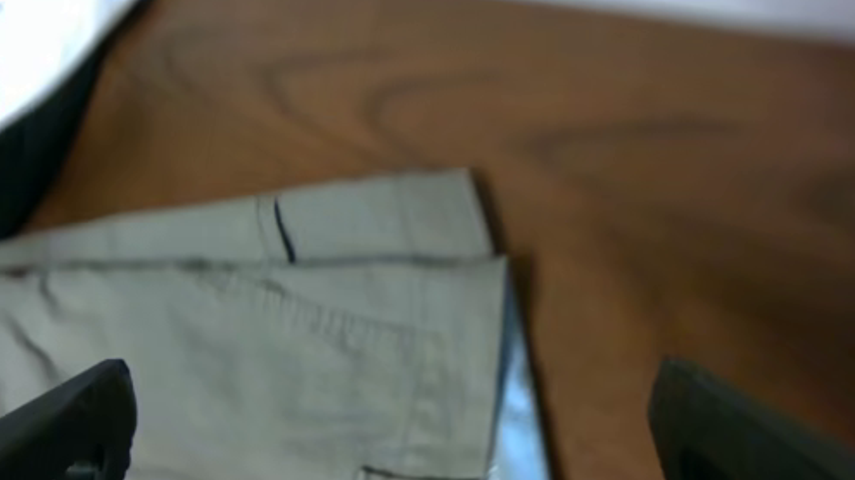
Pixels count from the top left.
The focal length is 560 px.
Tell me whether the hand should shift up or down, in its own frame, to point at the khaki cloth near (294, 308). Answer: Down.
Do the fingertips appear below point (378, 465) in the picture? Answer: Nope.
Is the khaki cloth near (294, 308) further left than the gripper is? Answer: Yep.
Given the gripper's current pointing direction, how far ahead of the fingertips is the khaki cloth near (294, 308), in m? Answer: 0.167 m.
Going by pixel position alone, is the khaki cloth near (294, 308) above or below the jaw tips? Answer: Above.
